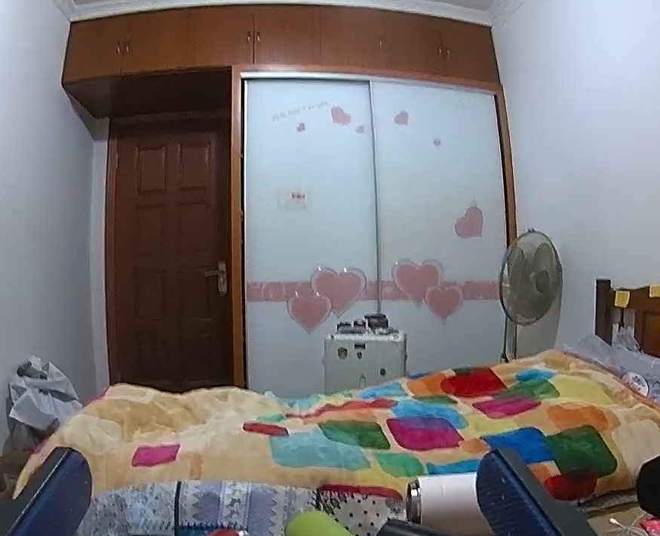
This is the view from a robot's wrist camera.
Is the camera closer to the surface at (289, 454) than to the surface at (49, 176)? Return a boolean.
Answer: true
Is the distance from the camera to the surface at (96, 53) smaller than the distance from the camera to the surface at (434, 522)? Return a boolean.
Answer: false
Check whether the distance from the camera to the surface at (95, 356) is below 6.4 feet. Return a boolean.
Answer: false
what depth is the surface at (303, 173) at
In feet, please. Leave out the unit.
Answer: 7.8
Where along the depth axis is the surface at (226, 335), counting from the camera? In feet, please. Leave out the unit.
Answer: 9.4
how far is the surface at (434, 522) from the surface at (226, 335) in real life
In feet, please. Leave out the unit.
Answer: 8.3
